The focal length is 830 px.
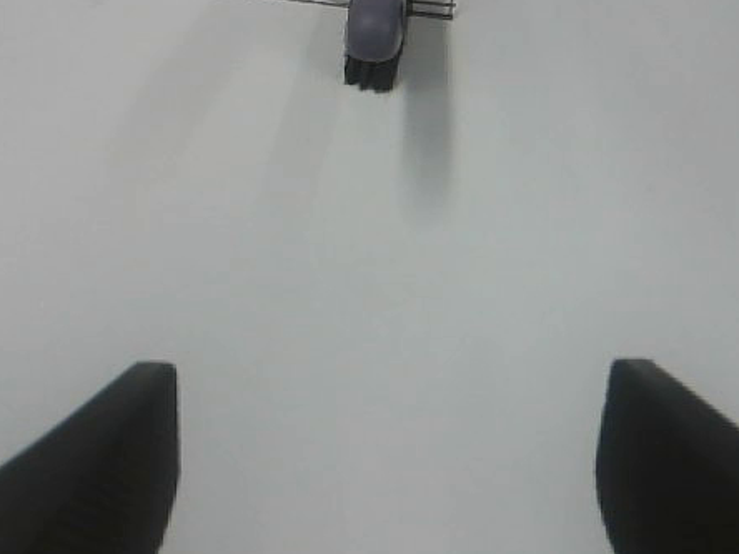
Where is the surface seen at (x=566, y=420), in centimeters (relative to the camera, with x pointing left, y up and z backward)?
(-9.7, -7.0, -41.6)

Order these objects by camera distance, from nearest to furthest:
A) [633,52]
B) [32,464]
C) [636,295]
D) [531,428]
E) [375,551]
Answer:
[32,464] < [375,551] < [531,428] < [636,295] < [633,52]

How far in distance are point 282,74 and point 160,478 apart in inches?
19.31

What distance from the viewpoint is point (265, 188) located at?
1.644 ft

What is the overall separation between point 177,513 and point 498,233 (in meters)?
0.234

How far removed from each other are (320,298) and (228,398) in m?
0.074

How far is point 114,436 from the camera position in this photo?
9.6cm

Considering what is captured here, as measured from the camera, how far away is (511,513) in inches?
15.16

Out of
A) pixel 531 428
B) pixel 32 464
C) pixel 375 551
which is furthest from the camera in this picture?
pixel 531 428

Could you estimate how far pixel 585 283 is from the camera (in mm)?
470

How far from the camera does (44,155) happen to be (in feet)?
1.660

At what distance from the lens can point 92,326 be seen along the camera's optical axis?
432 millimetres

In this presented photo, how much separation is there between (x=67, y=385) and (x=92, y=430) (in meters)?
0.336

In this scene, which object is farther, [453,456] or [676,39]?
[676,39]

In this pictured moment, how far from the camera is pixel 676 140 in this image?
21.76 inches

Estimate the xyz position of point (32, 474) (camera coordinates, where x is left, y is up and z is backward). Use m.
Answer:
(0.034, -0.020, -0.088)

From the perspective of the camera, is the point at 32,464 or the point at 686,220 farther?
the point at 686,220

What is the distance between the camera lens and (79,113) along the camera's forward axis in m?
0.531

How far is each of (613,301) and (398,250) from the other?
123mm

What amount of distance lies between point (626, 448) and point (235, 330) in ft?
1.117

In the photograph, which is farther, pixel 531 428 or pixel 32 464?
pixel 531 428

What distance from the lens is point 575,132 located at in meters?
0.552

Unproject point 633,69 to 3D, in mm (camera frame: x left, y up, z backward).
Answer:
(-195, 153, -601)
